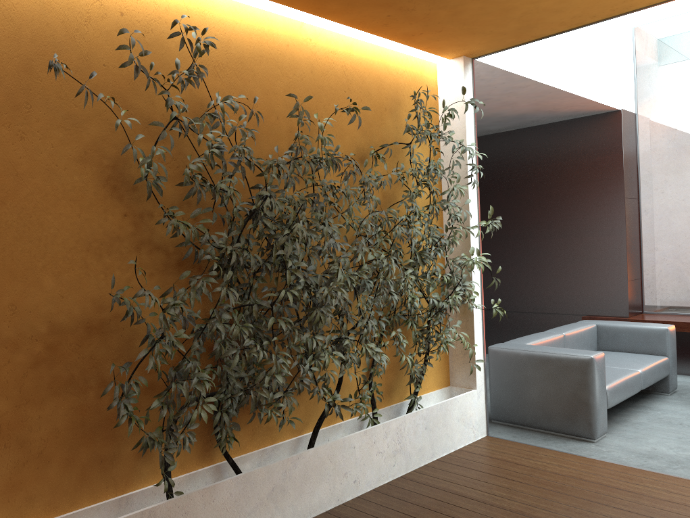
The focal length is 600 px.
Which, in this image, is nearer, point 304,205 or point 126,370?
point 126,370

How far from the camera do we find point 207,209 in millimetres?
3104

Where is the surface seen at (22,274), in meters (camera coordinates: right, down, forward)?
(-1.41, 0.07, 2.62)

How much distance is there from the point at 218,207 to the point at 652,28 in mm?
6197

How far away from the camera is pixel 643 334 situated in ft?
19.3

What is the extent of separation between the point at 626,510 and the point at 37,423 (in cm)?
311

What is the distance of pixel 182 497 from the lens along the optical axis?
113 inches

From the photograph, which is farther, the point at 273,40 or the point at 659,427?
the point at 659,427

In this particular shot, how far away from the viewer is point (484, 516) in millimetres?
3365

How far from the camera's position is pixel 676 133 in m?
6.93

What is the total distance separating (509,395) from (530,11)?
9.71ft

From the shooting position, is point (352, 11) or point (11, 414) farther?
point (352, 11)

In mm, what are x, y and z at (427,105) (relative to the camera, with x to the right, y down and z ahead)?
(649, -1204, 4716)

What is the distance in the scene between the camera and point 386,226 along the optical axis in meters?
4.34

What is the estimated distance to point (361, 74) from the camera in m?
4.18

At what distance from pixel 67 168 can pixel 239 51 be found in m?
1.24

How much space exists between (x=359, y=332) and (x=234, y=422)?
91cm

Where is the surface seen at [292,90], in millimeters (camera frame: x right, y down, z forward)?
(-325, -1052, 3737)

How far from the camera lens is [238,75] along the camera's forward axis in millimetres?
3448

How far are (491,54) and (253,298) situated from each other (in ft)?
9.07

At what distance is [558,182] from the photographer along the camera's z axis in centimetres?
745

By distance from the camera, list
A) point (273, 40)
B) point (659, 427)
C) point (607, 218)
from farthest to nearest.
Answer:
point (607, 218) > point (659, 427) > point (273, 40)

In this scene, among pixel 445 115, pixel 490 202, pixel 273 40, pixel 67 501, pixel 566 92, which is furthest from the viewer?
pixel 490 202
